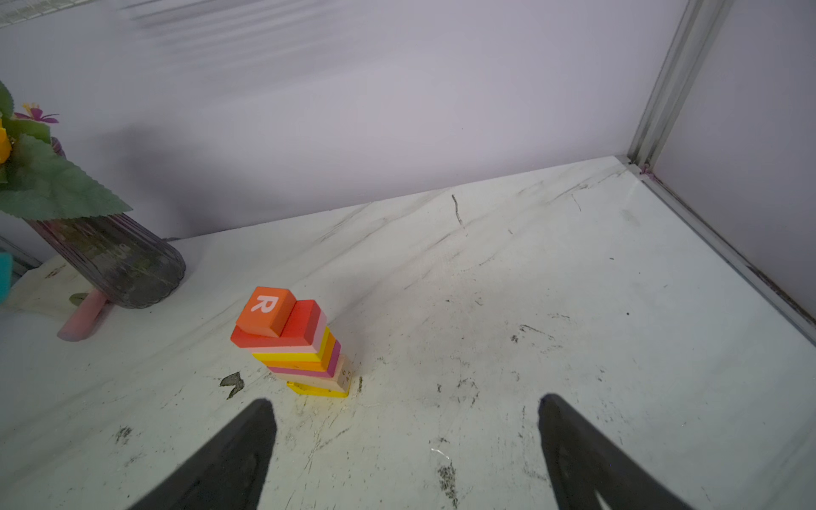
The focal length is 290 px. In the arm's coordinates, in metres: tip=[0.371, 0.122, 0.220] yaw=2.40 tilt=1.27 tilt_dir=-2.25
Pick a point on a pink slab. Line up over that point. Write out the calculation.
Pink slab: pixel (327, 374)
Spot straight below the gripper: (449, 498)
Offset right in the picture ≈ -0.092 m
Offset up in the picture ≈ 0.074 m
Picture right, in the arm's axes = (cos(yaw), sin(yaw)) = (cos(2.40), sin(2.40)) = (-0.737, 0.675)
Picture up, in the arm's axes = (-sin(yaw), cos(yaw)) = (-0.675, -0.737)
Move = offset right · picture right + offset up · picture up = -0.092 · (-0.737, 0.675) + 0.074 · (-0.675, -0.737) = (0.018, -0.117) m
Target = tip + move = (0.371, 0.122) + (0.018, -0.117) = (0.389, 0.005) m
Distance to move = √(0.018² + (-0.117)²) = 0.118 m
Already lined up (within 0.02 m)? 0.118 ≥ 0.02, so no
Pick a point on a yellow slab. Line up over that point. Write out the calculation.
Yellow slab: pixel (304, 390)
Spot straight below the gripper: (449, 498)
Offset right in the picture ≈ -0.139 m
Offset up in the picture ≈ 0.084 m
Picture right, in the arm's axes = (cos(yaw), sin(yaw)) = (cos(2.40), sin(2.40)) = (-0.737, 0.675)
Picture up, in the arm's axes = (-sin(yaw), cos(yaw)) = (-0.675, -0.737)
Move = offset right · picture right + offset up · picture up = -0.139 · (-0.737, 0.675) + 0.084 · (-0.675, -0.737) = (0.046, -0.156) m
Target = tip + move = (0.371, 0.122) + (0.046, -0.156) = (0.417, -0.034) m
Distance to move = √(0.046² + (-0.156)²) = 0.163 m
Already lined up (within 0.02 m)? 0.163 ≥ 0.02, so no
